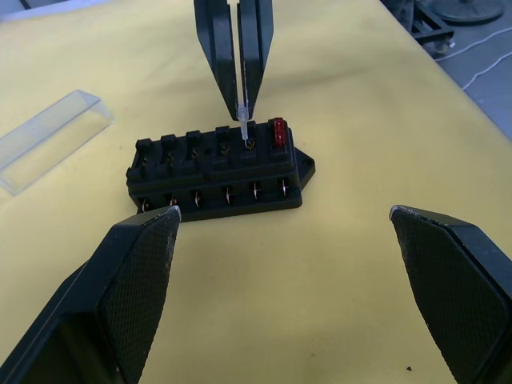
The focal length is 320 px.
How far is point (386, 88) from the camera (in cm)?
21.3
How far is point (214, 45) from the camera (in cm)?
14.4
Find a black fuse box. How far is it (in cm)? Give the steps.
Pixel: (206, 174)
Edges: (127, 183), (312, 159)
Span in pixels = √((312 - 127)² + (183 - 159)²) = 187 px
True span ≈ 10.0 cm
Depth = focal length · true span / span in pixels = 320 · 10.0 / 187 = 17.1 cm
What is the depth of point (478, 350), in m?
0.063
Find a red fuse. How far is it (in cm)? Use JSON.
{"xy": [280, 131], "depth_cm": 15.6}
